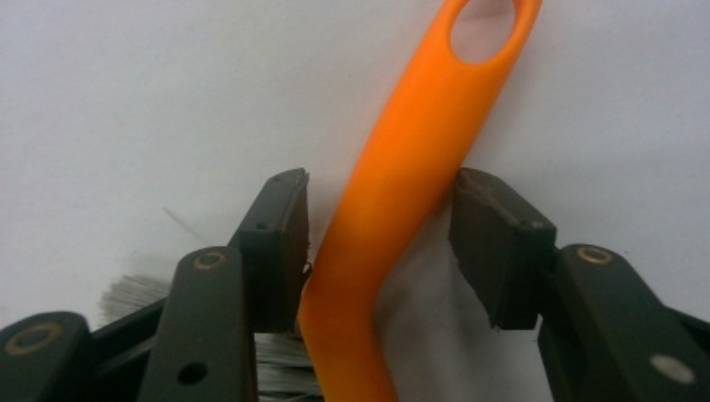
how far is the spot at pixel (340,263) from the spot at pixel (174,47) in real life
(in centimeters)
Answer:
Around 8.8 cm.
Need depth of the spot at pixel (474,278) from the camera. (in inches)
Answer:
Close to 3.3 in.
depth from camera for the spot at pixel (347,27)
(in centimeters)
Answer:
Close to 11.1 cm.
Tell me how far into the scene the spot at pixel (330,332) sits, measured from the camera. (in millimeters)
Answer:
Around 89 mm.
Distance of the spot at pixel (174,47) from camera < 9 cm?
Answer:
Nope.
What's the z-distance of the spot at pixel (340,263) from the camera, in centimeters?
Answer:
That's 8.8 cm.
